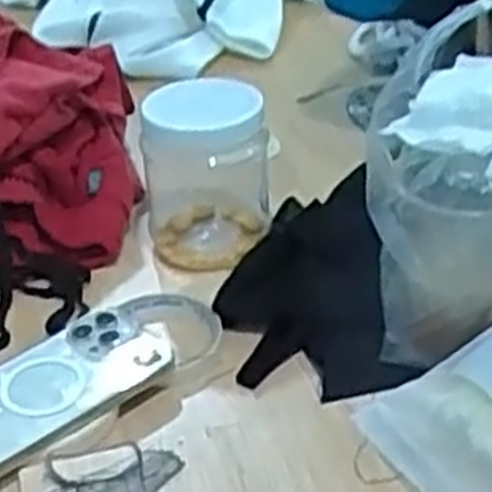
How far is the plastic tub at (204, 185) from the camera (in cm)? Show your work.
Edge pixels: (204, 77), (204, 271)
Actual size ≈ 15.2 cm
Size in pixels = 271 - 77 = 194 px
Focal length ≈ 980 px
Distance from the camera = focal length · actual size / size in pixels = 980 · 15.2 / 194 = 76.8 cm
